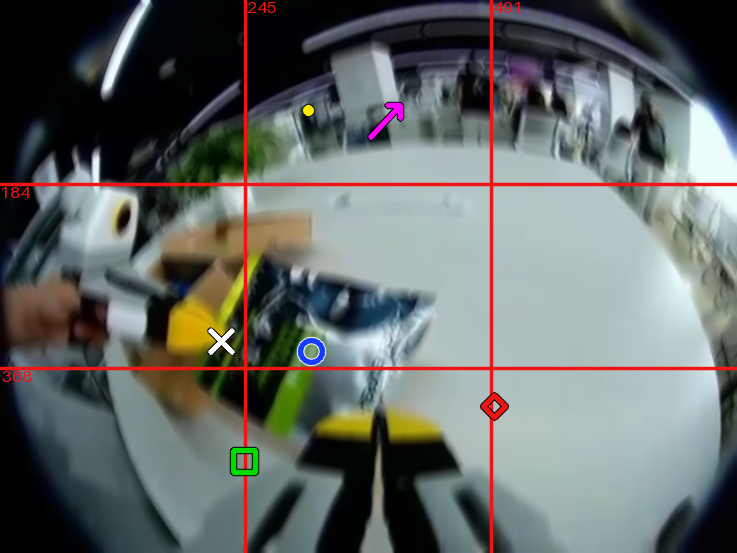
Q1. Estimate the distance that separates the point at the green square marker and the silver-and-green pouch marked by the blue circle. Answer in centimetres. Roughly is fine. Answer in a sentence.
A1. I get 13 centimeters.

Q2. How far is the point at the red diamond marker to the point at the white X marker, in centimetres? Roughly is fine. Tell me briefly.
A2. Straight line: 21 centimeters.

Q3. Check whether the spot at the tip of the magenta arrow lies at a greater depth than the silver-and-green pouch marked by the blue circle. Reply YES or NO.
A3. YES

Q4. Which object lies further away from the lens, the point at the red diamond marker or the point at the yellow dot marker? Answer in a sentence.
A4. That would be the point at the yellow dot marker.

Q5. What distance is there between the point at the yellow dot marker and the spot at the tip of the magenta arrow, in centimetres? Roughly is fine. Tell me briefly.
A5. Estimated: 240 centimeters.

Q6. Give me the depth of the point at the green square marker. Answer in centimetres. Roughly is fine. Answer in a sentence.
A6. It's 15 centimeters away.

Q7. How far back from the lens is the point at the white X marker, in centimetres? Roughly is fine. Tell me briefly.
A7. 15 centimeters.

